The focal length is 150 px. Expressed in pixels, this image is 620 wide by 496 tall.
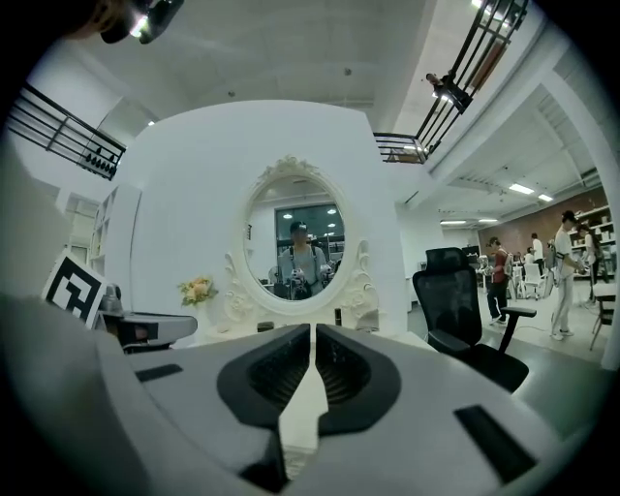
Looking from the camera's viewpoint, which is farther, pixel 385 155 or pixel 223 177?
pixel 385 155

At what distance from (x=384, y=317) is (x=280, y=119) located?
1.181 meters

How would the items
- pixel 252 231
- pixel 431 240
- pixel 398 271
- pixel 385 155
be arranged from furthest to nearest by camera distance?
1. pixel 431 240
2. pixel 385 155
3. pixel 252 231
4. pixel 398 271

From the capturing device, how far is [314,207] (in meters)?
0.648

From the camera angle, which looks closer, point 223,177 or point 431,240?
point 223,177

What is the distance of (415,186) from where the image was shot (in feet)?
8.231

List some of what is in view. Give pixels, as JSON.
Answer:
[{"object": "mirror", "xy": [303, 236]}]

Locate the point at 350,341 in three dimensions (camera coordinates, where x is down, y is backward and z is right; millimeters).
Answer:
(53, -75, 22)

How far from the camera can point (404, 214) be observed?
3466 millimetres

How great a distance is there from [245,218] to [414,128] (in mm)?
4578

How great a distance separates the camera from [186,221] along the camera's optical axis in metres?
0.656

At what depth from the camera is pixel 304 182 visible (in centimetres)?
65.3

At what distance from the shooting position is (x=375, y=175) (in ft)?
2.071

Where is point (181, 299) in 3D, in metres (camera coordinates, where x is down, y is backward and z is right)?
(0.234, -0.523, -0.604)

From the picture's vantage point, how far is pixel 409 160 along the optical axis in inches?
96.10

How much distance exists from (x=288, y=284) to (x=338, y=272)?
22.0 cm

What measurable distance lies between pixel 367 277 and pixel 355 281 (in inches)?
2.02

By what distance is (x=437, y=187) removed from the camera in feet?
7.321
